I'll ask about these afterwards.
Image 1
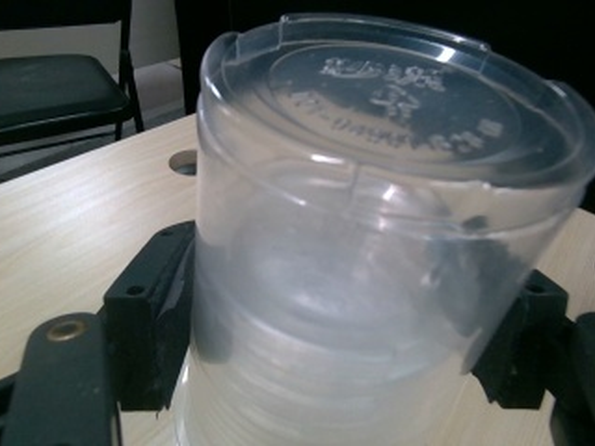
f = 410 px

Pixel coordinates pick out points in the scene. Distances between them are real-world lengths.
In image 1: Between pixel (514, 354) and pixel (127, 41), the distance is 114.0 cm.
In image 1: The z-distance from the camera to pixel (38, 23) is 82.9 cm.
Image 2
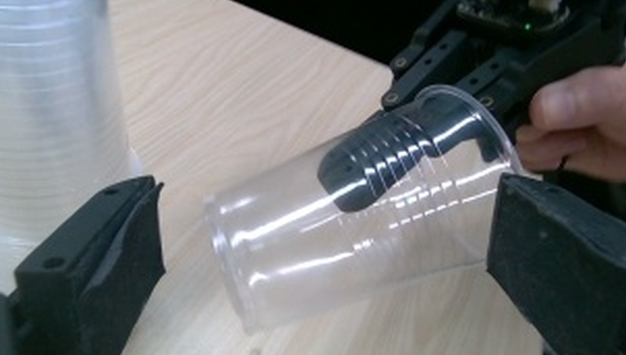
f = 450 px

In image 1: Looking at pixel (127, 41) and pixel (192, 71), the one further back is pixel (192, 71).
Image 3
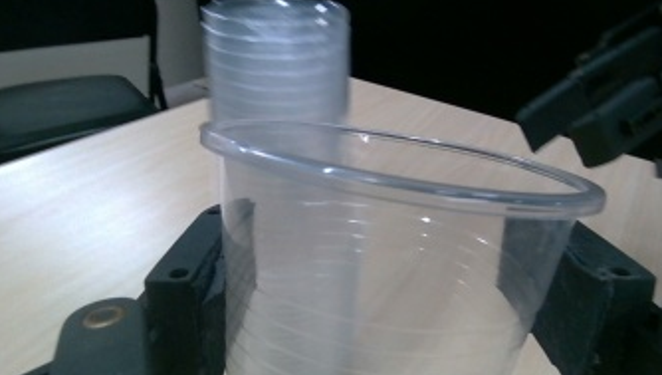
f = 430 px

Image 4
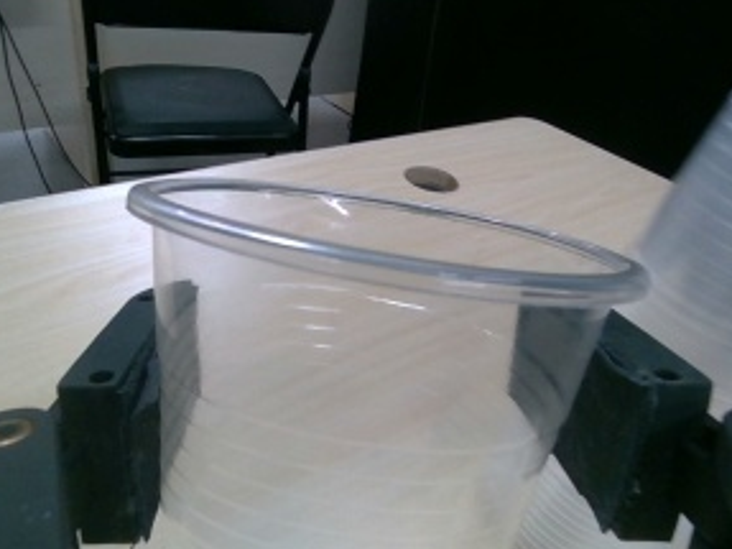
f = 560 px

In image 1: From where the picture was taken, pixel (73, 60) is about 115.6 cm away.
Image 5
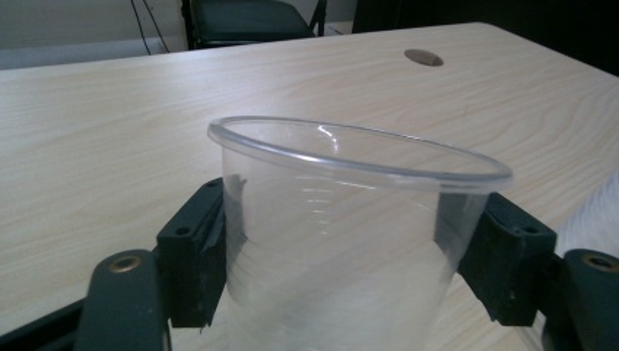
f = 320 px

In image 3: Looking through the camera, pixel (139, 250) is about 31.7 cm away.
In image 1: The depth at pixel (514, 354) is 7.7 cm.
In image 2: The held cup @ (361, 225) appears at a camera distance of 15.2 cm.
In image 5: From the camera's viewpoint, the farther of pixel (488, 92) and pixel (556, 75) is pixel (556, 75).
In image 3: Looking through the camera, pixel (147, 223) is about 34.6 cm away.
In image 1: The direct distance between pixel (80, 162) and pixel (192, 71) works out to 119.5 cm.
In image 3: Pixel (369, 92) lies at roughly 62.0 cm from the camera.
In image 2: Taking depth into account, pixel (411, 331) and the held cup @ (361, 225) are 15.8 cm apart.
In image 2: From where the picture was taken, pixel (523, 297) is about 9.4 cm away.
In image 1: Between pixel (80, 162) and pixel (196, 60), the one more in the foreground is pixel (80, 162).
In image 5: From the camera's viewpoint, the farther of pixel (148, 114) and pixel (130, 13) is pixel (130, 13).
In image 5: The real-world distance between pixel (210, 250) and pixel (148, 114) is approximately 20.1 cm.
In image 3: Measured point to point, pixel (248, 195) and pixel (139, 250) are 28.8 cm apart.
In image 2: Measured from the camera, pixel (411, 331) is 28.2 cm away.
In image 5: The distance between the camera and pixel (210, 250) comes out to 7.1 cm.
